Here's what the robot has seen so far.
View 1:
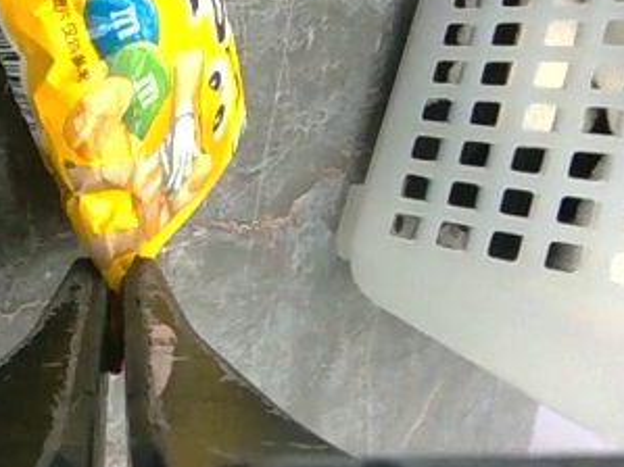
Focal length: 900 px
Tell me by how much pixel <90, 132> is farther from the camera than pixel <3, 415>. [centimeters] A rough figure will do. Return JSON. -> {"result_cm": 4}
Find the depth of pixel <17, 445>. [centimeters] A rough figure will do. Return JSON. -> {"result_cm": 7}
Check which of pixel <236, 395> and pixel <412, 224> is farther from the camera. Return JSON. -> {"result": "pixel <412, 224>"}
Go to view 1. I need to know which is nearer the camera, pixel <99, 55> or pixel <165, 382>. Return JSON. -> {"result": "pixel <165, 382>"}
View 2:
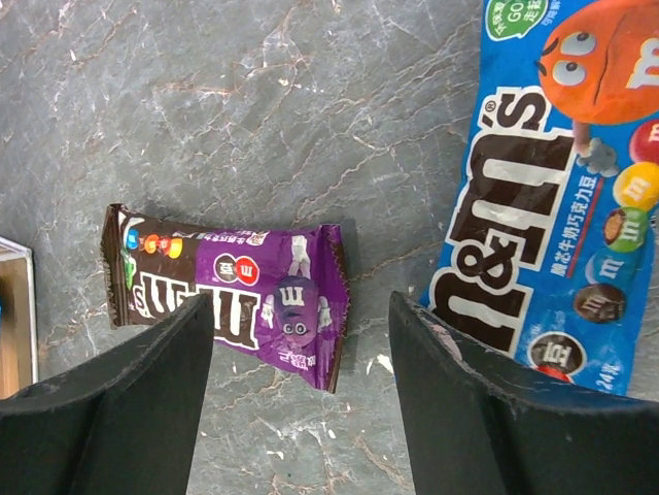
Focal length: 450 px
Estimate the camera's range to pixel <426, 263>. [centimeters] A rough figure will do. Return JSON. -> {"result_cm": 15}
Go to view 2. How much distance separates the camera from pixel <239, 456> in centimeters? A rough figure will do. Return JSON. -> {"result_cm": 21}
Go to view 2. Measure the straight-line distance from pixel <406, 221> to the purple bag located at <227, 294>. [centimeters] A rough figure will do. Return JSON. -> {"result_cm": 7}
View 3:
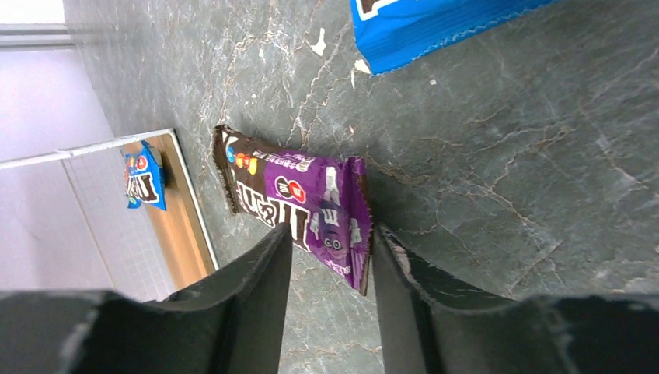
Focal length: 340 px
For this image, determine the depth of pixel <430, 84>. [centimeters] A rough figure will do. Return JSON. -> {"result_cm": 11}
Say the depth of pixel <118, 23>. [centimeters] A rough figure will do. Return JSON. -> {"result_cm": 33}
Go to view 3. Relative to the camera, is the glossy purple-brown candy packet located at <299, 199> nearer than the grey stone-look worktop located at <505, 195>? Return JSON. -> {"result": false}
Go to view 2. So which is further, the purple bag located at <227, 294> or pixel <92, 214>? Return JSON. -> {"result": "pixel <92, 214>"}
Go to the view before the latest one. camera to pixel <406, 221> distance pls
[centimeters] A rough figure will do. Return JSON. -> {"result_cm": 16}
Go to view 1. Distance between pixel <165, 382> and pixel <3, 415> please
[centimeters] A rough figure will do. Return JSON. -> {"result_cm": 2}
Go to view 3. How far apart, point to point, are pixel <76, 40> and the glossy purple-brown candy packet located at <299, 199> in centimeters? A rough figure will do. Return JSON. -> {"result_cm": 56}
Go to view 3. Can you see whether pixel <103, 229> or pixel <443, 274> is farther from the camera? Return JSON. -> {"result": "pixel <103, 229>"}
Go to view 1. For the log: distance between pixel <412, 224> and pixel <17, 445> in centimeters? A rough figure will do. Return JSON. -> {"result_cm": 17}
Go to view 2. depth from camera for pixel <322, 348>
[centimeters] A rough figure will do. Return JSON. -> {"result_cm": 16}
